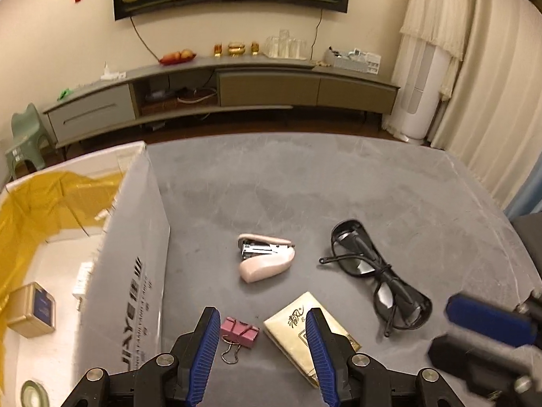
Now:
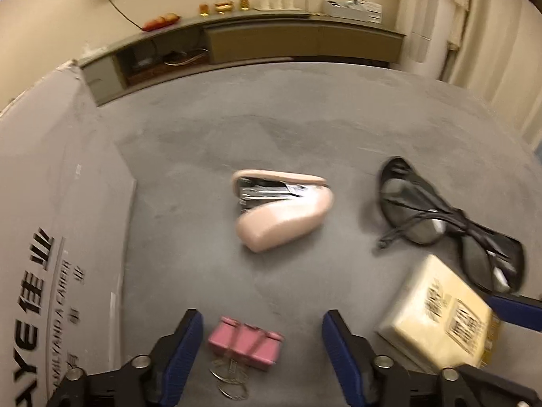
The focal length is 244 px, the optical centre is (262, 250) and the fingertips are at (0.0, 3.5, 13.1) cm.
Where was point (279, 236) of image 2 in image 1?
[262, 274]
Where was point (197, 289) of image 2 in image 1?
[211, 301]
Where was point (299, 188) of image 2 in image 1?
[276, 247]
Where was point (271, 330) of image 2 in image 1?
[253, 326]
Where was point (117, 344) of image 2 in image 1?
[160, 330]
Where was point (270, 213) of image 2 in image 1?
[258, 261]
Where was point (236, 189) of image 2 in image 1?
[239, 244]
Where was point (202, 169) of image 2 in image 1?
[216, 225]
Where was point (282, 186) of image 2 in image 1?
[266, 245]
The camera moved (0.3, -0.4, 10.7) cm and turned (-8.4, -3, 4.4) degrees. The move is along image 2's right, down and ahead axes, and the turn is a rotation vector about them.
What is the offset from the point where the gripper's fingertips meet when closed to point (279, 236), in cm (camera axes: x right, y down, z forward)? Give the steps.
Match in image 1: (262, 274)
Lens distortion: small
Without the rotation = (262, 274) rotated by (8.4, 3, -4.4) degrees = (275, 238)
Shift in x = 275 - 279 = -4 px, too small to triangulate
Estimated depth ~ 13.6 cm
Right of the camera = (x - centre x) * depth / focal length = (279 - 262) * 13.6 / 244 = 0.9 cm
Down from the camera = (y - centre y) * depth / focal length = (236 - 250) * 13.6 / 244 = -0.8 cm
From the fingertips = (right, down, depth) - fingertips = (0.9, -0.8, 13.6) - (0.0, 3.5, 13.1) = (0.9, -4.3, 0.5) cm
Is that point where the fingertips would close? no
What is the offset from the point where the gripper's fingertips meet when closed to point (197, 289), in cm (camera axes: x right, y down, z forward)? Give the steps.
Match in image 1: (211, 301)
Lens distortion: small
Without the rotation = (211, 301) rotated by (8.4, 3, -4.4) degrees = (228, 267)
Shift in x = 228 - 197 = 31 px
Pixels from centre = 228 - 262 = -34 px
Depth = (focal length * move right - pixels from centre * move ahead) / shift = (244 * 0.3 - (-34) * 10.7) / 31 = (73.2 - (-363.8)) / 31 = 437 / 31 = 14.1 cm
Right of the camera ~ -3.9 cm
Down from the camera ~ 2.3 cm
From the fingertips = (right, down, depth) - fingertips = (-3.9, 2.3, 14.1) - (0.0, 3.5, 13.1) = (-3.9, -1.2, 1.0) cm
Is that point where the fingertips would close? maybe
